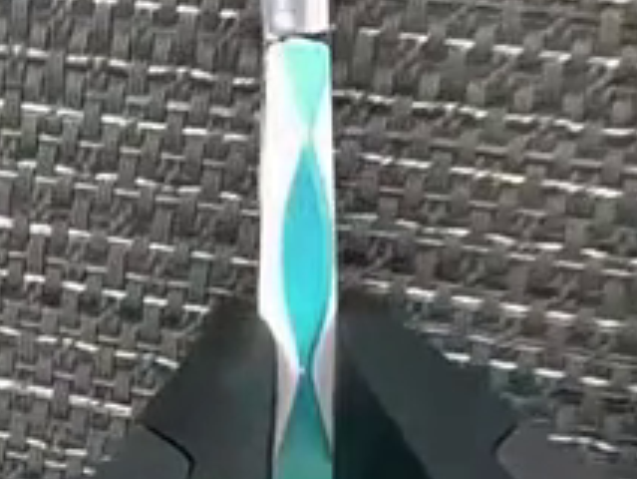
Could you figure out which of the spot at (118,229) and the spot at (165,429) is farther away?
The spot at (118,229) is further away.

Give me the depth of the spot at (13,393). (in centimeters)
It's roughly 12.5 centimetres from the lens.

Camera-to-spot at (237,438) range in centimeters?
About 7.4 centimetres from the camera.

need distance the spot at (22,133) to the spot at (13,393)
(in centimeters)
Around 3.4 centimetres, point to point.

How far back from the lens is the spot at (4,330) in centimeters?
12.3 centimetres or so.

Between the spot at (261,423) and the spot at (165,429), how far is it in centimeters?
I get 0.9 centimetres.

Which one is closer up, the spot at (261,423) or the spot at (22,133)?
Closer: the spot at (261,423)

